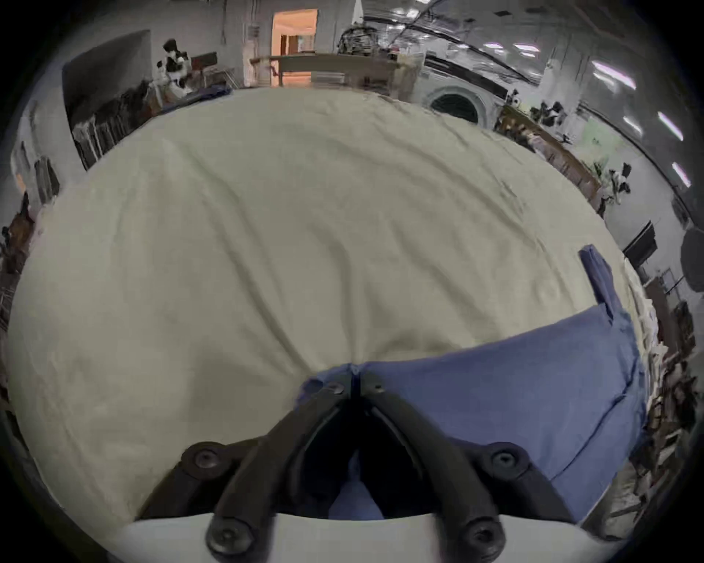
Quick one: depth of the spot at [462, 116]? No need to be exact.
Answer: 0.93 metres.
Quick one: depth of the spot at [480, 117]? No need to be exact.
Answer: 0.89 metres.
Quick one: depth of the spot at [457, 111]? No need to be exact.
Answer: 0.91 metres.
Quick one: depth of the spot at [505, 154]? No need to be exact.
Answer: 0.38 metres.
